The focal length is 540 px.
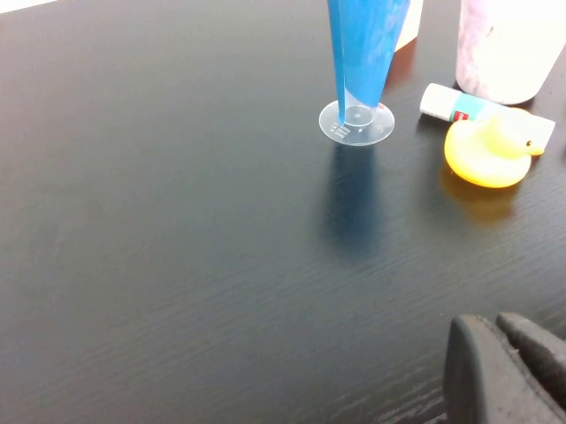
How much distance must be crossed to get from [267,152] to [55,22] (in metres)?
0.278

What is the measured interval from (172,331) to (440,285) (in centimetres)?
13.5

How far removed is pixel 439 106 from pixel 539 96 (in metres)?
0.083

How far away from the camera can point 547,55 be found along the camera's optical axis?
1.110 ft

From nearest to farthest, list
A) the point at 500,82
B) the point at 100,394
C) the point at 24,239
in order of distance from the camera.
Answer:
the point at 100,394, the point at 24,239, the point at 500,82

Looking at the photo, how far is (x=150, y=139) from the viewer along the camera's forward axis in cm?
36.8

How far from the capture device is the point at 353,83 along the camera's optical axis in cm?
33.1

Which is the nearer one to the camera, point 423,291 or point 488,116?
point 423,291

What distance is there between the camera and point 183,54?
0.445 meters

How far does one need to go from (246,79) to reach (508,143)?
7.95 inches

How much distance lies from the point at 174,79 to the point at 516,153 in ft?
0.837

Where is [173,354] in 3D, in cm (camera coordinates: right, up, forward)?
(-5.2, -6.4, 25.2)

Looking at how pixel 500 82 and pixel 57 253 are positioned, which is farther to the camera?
pixel 500 82

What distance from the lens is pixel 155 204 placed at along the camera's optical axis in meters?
0.323

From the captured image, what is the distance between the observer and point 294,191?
32.6 centimetres

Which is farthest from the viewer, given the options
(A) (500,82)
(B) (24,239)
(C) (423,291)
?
(A) (500,82)

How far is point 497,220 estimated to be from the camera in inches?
11.93

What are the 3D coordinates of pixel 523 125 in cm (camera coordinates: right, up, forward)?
(13.1, 5.1, 29.8)

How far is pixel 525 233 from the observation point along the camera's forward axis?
0.295 m

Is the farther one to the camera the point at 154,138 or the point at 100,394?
the point at 154,138

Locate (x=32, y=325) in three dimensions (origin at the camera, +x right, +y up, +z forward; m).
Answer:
(-0.124, -0.053, 0.266)

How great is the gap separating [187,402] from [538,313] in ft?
0.555

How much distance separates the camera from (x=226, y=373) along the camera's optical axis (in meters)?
0.244
